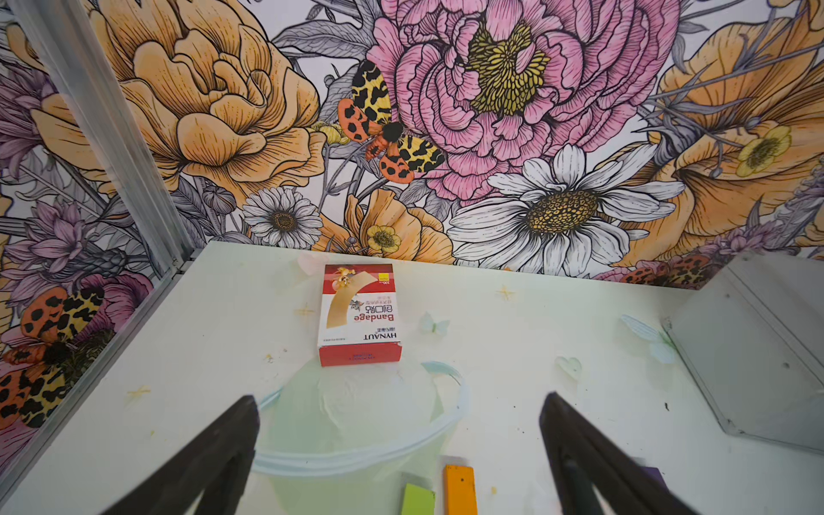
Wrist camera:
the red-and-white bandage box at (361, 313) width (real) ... 0.100 m
